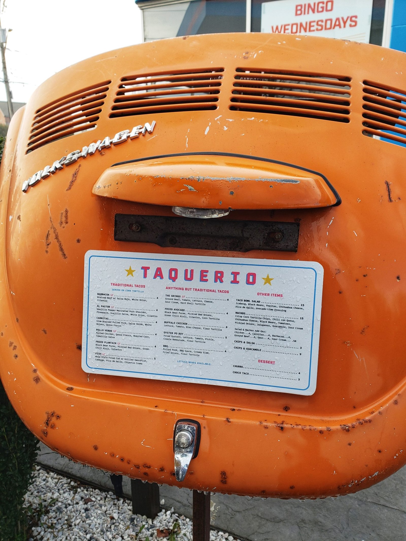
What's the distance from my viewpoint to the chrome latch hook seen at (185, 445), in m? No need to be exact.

0.83

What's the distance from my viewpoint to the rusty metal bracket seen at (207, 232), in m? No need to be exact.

0.87

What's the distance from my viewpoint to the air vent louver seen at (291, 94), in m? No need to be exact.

0.89

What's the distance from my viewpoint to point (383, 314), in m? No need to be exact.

0.83

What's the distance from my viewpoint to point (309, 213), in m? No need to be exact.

0.84

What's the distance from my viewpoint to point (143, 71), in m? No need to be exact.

0.98

